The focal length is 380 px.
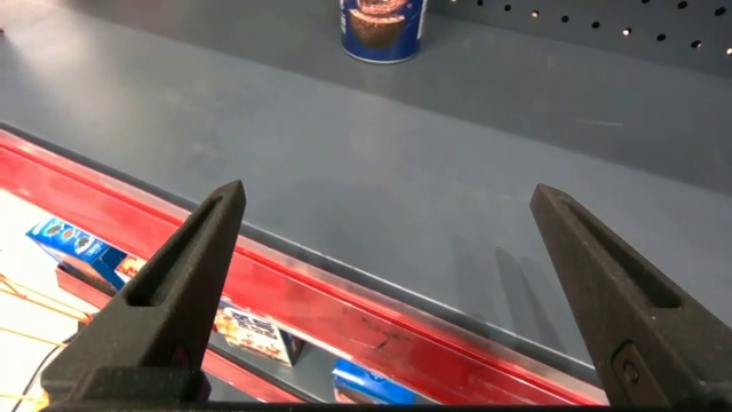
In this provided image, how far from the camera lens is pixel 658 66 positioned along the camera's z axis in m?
0.27

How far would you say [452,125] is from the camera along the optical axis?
9.03 inches

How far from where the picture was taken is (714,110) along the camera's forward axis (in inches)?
9.35

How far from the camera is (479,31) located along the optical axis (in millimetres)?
301

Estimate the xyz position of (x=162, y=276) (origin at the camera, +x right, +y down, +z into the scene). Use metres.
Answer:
(-0.046, 0.016, 0.085)

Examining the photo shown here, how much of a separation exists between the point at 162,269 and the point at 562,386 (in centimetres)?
14.3

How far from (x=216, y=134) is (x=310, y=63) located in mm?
93

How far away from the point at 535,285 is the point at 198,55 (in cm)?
27.3

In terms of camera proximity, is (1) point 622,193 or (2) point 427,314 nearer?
(2) point 427,314

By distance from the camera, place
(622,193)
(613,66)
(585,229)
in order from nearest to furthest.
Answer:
(585,229), (622,193), (613,66)

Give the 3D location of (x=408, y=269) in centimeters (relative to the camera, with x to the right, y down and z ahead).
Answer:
(2.0, 2.9, 16.9)

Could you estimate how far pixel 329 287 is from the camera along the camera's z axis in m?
0.17

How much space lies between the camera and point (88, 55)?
277 mm

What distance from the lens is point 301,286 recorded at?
0.579 ft

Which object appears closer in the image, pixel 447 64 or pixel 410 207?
pixel 410 207

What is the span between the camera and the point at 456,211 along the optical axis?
7.45 inches

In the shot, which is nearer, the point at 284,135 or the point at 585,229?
the point at 585,229

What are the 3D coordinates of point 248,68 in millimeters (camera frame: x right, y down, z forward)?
(-83, -99, 269)

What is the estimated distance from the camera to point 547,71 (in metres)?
0.27

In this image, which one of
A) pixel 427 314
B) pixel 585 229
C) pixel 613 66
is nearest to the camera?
pixel 585 229

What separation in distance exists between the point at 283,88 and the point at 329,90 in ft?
0.10

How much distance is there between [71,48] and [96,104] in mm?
87

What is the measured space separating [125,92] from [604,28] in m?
0.36
